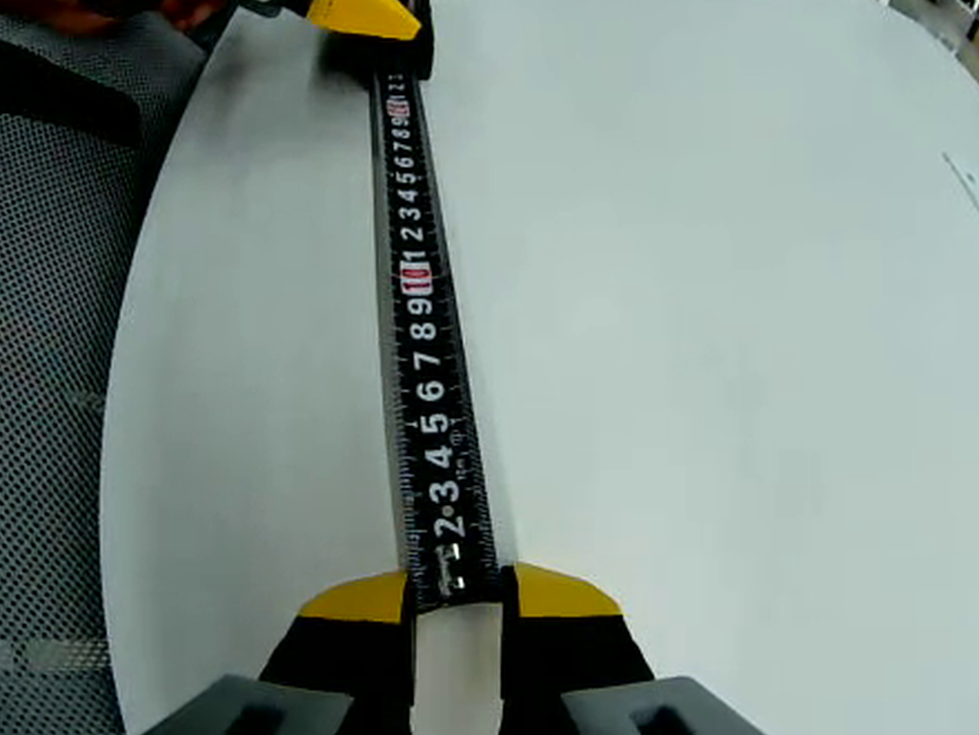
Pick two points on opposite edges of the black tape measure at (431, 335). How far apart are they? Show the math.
Real size ≈ 2.2 cm
Edge pixels: (386, 343), (459, 331)
Size in the image = √((459 − 386)² + (343 − 331)²) = 74 px
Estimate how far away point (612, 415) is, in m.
0.143
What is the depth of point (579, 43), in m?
0.228
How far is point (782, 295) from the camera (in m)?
0.157
